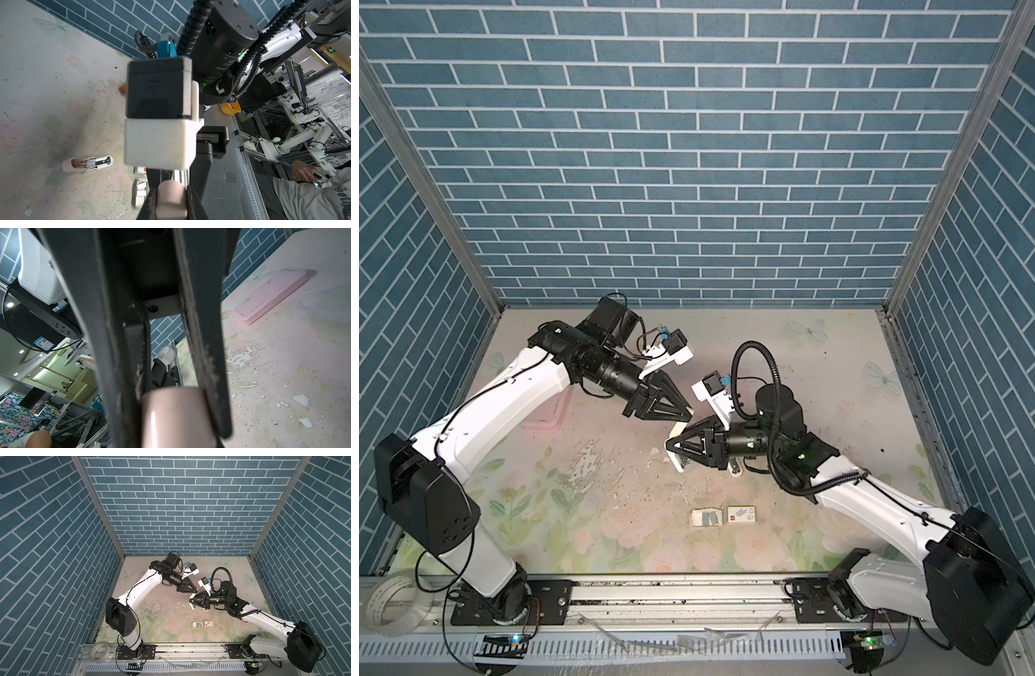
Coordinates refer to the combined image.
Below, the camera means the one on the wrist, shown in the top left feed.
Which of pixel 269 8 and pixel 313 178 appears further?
pixel 313 178

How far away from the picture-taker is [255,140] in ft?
2.967

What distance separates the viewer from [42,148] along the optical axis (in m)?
0.270

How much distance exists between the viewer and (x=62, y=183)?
0.263m

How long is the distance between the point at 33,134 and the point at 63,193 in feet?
0.455

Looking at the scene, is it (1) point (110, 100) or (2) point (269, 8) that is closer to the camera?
(1) point (110, 100)

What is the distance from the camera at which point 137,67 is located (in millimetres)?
52

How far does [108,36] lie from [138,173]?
563 mm

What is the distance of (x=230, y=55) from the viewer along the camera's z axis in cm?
11.0

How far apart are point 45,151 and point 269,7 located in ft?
2.722

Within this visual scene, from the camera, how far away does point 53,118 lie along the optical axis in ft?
0.997

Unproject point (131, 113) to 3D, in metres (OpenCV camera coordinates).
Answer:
(-0.016, -0.002, 0.051)

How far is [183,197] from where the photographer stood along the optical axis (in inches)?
3.10

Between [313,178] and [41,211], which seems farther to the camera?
[313,178]

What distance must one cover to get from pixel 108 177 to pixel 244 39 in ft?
1.192

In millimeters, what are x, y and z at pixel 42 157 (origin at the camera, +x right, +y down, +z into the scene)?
(-275, 74, 264)

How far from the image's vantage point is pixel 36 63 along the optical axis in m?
0.337

